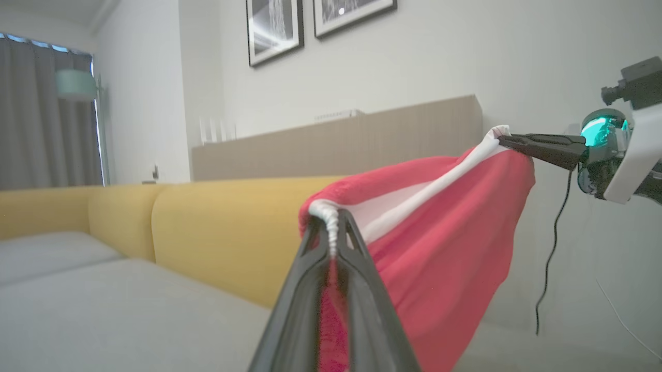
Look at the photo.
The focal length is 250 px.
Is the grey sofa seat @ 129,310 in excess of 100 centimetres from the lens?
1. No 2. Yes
1. No
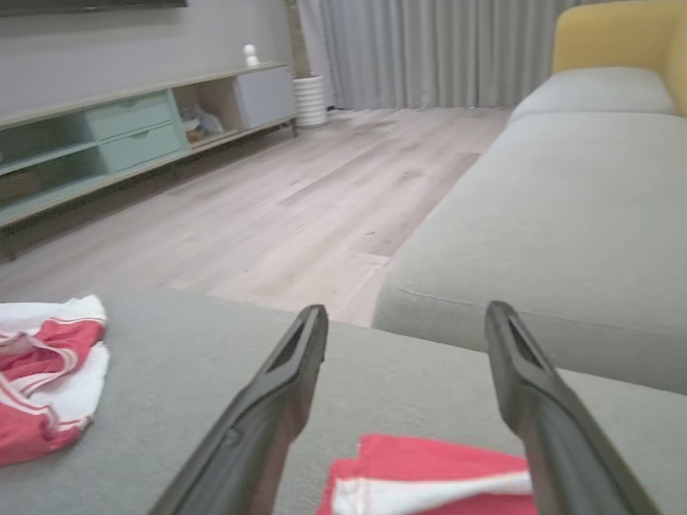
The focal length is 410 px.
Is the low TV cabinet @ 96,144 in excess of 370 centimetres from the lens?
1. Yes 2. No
2. No
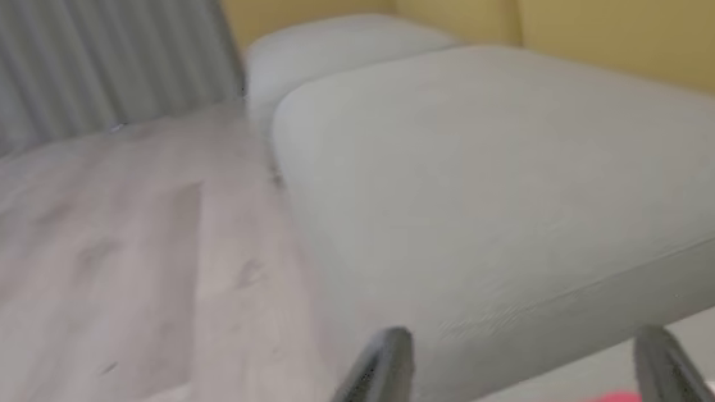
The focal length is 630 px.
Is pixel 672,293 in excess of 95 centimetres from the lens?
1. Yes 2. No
2. No
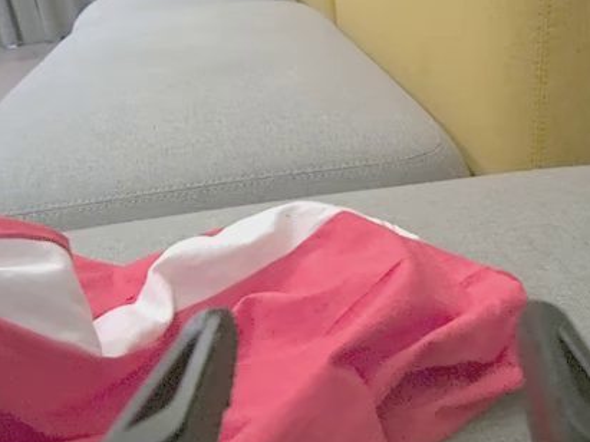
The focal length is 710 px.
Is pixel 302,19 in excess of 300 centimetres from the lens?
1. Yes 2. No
2. No
